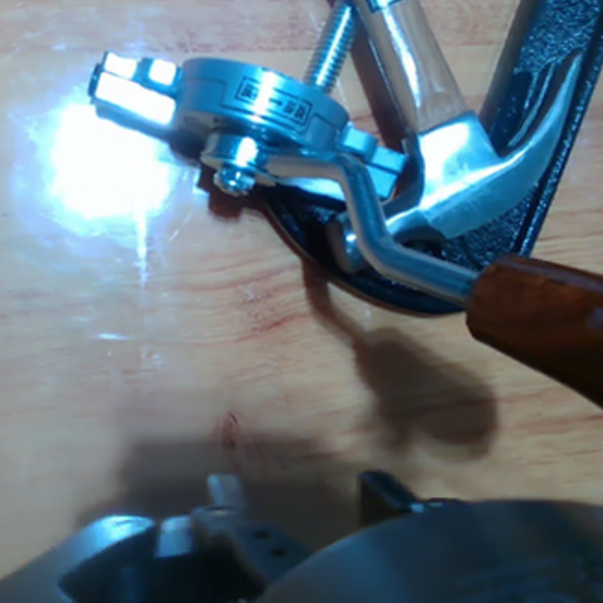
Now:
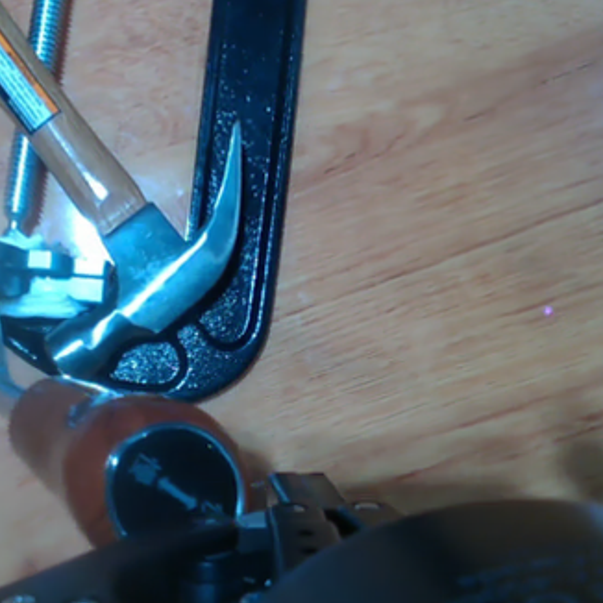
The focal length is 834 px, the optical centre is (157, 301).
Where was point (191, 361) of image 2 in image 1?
hidden
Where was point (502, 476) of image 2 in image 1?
out of view
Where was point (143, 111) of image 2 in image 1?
[447, 5]
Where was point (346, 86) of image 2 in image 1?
out of view
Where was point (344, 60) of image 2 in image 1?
out of view
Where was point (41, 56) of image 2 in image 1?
out of view
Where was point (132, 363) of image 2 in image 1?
hidden
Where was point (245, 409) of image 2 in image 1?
hidden
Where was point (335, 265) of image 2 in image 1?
[589, 204]
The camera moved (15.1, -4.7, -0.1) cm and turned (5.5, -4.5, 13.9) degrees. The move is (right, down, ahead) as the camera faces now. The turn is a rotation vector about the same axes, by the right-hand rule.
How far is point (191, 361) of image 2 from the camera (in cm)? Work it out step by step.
In image 1: hidden, so can't triangulate
Depth by eye ≈ 40.1 cm
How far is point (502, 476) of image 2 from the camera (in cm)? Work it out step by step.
In image 1: out of view, so can't triangulate
Depth by eye ≈ 40.9 cm
